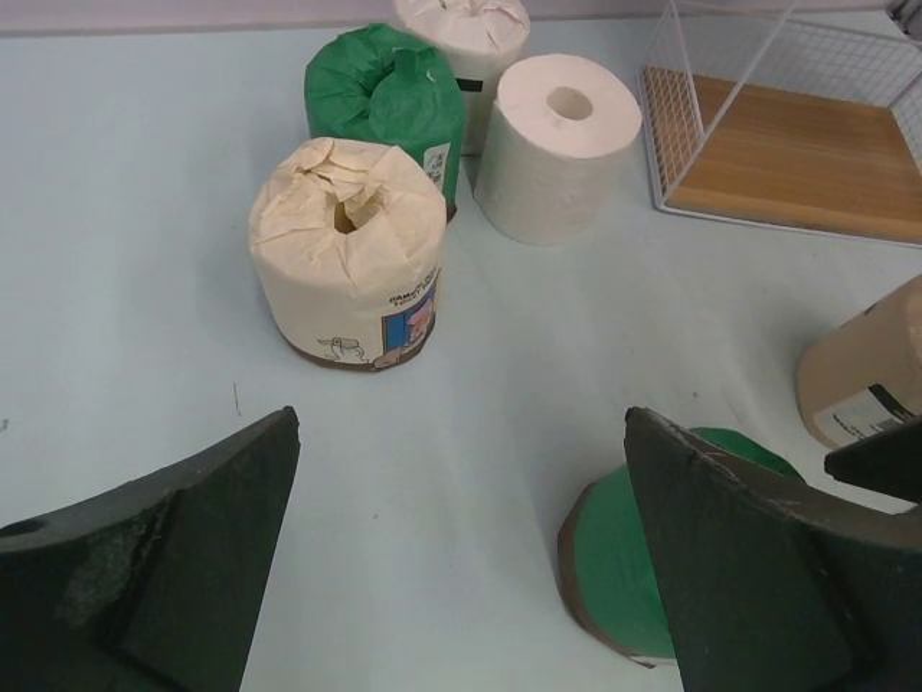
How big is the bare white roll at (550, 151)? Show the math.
Actual size ~ 14.5 cm
Edges: (516, 238), (587, 61)
Apparent size = sqrt((587 - 516)**2 + (238 - 61)**2) = 191 px
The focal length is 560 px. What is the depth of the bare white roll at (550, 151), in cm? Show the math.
Depth = focal length * actual size / apparent size = 560 * 14.5 / 191 = 42.5 cm
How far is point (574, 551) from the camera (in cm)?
33.8
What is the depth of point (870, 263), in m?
0.527
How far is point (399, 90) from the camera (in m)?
0.353
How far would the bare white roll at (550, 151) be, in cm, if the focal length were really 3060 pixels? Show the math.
Depth = focal length * actual size / apparent size = 3060 * 14.5 / 191 = 232.3 cm
